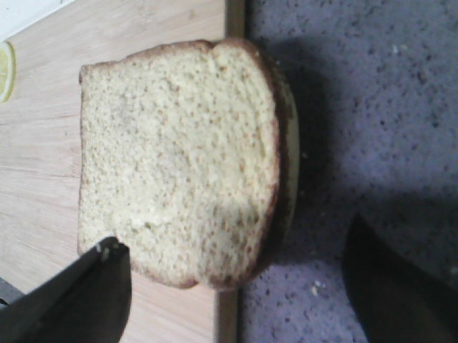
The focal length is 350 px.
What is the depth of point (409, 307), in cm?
7.6
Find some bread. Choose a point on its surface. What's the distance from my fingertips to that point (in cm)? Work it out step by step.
Where the fingertips would meet: pixel (235, 259), depth ≈ 11.7 cm
Bread: pixel (189, 139), depth ≈ 15.9 cm
Forward = object depth - fingertip depth = 15.9 - 11.7 = 4.2 cm
Right of the fingertips ≈ -2.0 cm
Down from the fingertips ≈ -4.3 cm
Distance = √(forward² + right² + down²) = √(4.2² + (-2.0)² + (-4.3)²) = 6.3 cm
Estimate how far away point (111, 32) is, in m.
0.24
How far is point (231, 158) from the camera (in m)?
0.14
